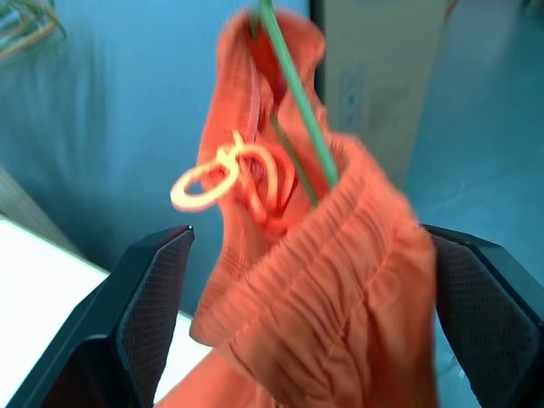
Input: Estimate the distance from the camera to the spot at (323, 224).
Output: 0.080 meters
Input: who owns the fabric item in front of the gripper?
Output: Can't tell who owns it from the photo.
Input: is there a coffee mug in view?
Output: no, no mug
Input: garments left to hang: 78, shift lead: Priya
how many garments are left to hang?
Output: There are 78 garments left to hang.
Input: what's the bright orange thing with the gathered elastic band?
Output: a piece of clothing, likely shorts
